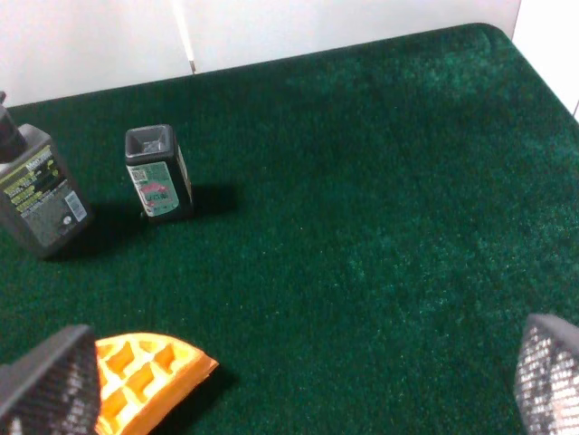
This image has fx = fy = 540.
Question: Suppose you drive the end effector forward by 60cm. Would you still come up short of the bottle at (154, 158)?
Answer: no

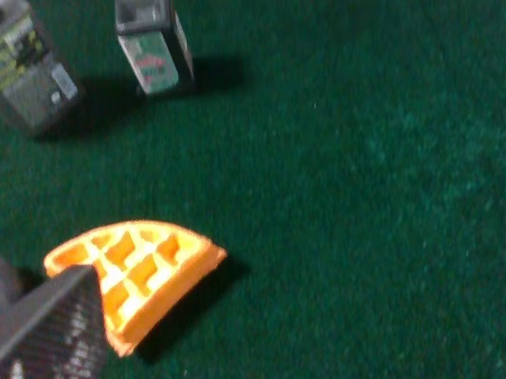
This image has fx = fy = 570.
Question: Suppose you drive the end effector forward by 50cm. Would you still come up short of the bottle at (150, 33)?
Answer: no

